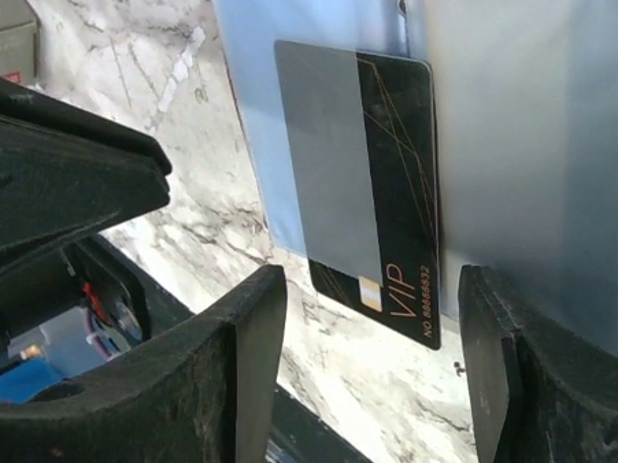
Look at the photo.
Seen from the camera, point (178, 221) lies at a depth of 30.7 cm.
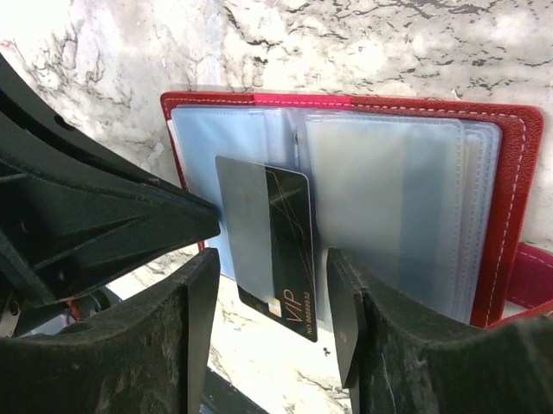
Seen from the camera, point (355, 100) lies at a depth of 12.9 cm.
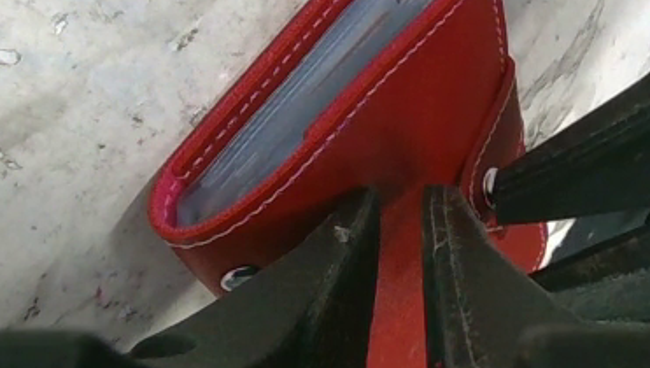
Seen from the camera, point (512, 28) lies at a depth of 19.7 cm.
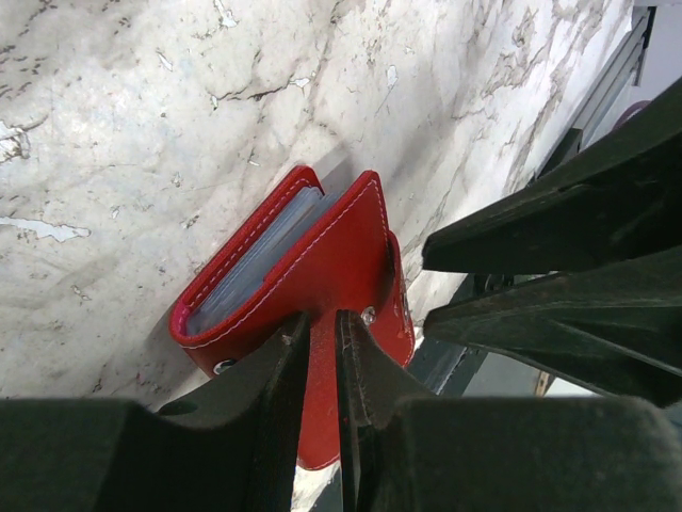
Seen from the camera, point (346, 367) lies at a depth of 9.5 cm.
